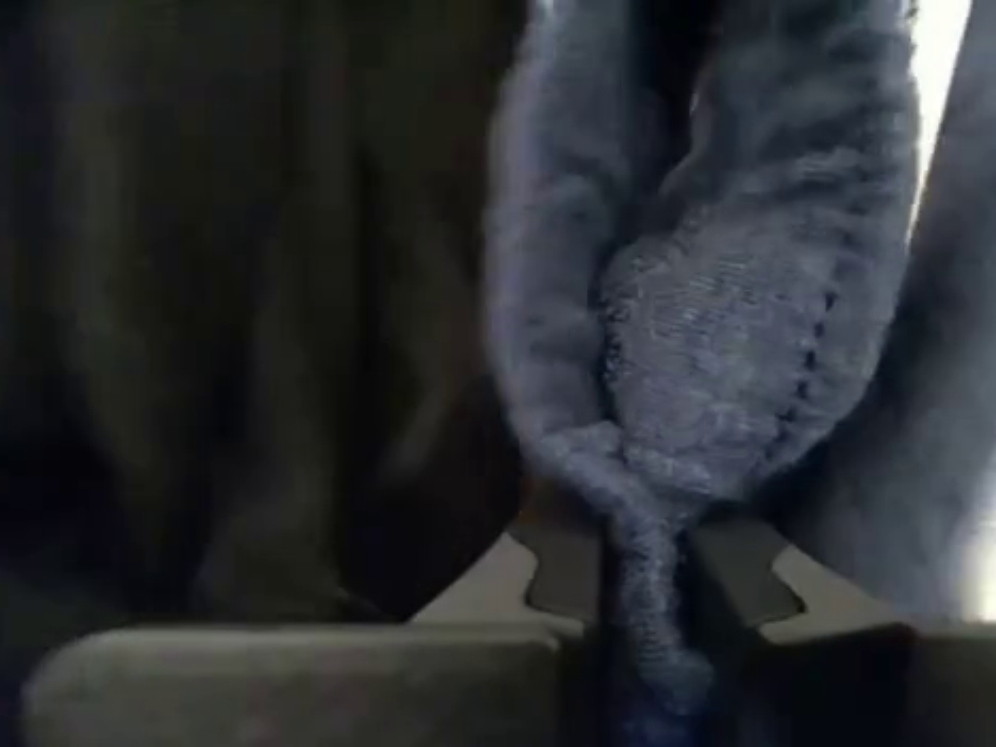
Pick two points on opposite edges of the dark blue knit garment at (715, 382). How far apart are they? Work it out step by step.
Real span ≈ 5.0 cm
Edges: (501, 382), (867, 382)
Span in the image = 867 - 501 = 366 px
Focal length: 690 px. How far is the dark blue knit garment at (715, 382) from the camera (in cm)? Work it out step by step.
Depth = focal length · real span / span in the image = 690 · 5.0 / 366 = 9.4 cm
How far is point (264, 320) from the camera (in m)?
0.121
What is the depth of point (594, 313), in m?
0.105
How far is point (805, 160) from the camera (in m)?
0.092
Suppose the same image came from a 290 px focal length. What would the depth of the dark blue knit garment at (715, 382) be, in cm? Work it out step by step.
Depth = focal length · real span / span in the image = 290 · 5.0 / 366 = 4.0 cm
